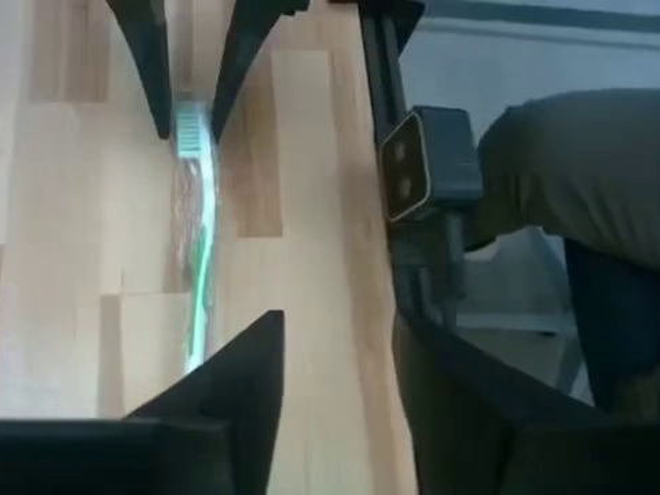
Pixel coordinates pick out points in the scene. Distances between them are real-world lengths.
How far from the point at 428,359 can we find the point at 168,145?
18.8 cm

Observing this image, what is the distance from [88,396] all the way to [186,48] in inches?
7.27

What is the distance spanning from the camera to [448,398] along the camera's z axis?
0.076 meters

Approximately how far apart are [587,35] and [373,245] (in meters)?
1.701

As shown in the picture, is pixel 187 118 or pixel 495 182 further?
pixel 495 182

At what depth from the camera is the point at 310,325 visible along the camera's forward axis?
0.216 m

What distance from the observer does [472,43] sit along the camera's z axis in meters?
1.418

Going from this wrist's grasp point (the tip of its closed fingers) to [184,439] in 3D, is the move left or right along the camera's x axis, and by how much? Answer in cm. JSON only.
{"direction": "left", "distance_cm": 1.6}

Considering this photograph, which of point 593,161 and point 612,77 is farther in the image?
point 612,77

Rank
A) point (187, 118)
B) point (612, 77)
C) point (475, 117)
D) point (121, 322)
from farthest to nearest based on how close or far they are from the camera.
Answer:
1. point (612, 77)
2. point (475, 117)
3. point (187, 118)
4. point (121, 322)

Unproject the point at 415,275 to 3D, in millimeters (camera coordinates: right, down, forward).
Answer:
(42, 14, 221)

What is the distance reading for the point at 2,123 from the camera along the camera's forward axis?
0.210 m

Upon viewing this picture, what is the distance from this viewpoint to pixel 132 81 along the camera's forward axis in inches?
9.04

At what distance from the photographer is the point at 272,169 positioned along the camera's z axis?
0.233 meters

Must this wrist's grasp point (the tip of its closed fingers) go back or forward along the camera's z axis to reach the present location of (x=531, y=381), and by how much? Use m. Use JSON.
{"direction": "back", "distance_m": 0.038}

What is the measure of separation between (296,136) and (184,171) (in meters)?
0.062

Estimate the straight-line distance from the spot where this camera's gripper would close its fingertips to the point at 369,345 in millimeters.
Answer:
114

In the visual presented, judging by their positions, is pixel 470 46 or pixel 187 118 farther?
pixel 470 46

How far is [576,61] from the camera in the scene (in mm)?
1488

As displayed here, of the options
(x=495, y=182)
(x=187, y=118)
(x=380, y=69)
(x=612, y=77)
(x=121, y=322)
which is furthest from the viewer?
(x=612, y=77)

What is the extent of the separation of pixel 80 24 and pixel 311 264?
0.180m

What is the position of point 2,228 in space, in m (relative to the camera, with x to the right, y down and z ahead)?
(-0.153, -0.009, 0.197)

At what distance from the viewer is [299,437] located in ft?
0.664

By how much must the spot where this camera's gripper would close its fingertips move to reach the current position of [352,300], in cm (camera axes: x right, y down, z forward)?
(0.7, 0.6, 11.4)

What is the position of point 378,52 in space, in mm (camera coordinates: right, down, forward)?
(29, -115, 266)

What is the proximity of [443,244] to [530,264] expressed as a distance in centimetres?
113.9

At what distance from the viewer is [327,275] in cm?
22.4
